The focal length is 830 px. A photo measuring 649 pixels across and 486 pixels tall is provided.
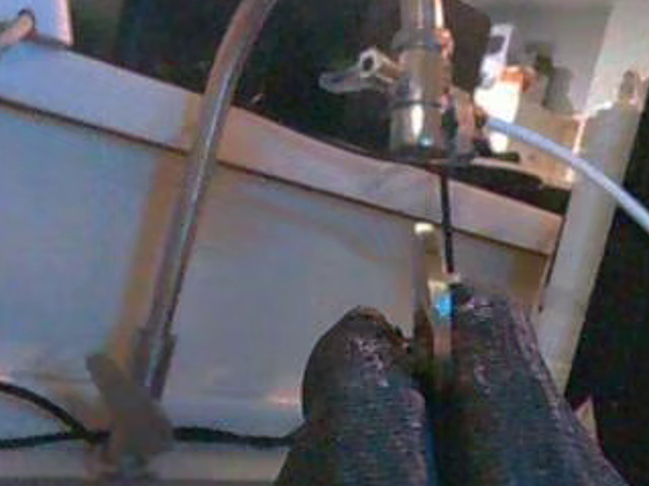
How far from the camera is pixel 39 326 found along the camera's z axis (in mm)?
488

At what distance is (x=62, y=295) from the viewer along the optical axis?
0.493m

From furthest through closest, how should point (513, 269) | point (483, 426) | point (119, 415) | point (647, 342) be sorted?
point (513, 269) > point (647, 342) > point (119, 415) > point (483, 426)

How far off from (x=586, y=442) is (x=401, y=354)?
2.3cm

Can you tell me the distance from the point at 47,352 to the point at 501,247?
382 millimetres

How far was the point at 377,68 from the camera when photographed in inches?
13.31

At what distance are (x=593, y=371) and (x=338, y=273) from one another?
198 mm

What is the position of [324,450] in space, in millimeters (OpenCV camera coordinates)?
(0, 17, 68)

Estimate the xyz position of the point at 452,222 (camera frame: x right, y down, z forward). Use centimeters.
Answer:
(10.1, -1.4, 65.1)

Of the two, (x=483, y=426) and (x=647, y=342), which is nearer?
(x=483, y=426)

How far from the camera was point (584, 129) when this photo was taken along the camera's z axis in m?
0.632

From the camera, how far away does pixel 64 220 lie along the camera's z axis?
0.492 meters

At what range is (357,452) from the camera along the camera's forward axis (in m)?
0.066

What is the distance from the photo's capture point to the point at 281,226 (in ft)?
1.895

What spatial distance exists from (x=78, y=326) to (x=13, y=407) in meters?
0.060

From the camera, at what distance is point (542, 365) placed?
7.8 cm

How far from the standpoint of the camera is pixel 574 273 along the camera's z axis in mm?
618

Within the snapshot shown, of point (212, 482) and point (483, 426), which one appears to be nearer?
point (483, 426)

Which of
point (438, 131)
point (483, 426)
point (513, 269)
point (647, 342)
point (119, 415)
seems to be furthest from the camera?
point (513, 269)

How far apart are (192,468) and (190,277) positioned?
124 millimetres

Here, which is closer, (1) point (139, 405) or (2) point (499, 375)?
(2) point (499, 375)

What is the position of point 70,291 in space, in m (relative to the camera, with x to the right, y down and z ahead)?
(-0.153, 0.030, 0.495)

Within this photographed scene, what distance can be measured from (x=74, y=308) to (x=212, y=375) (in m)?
0.116
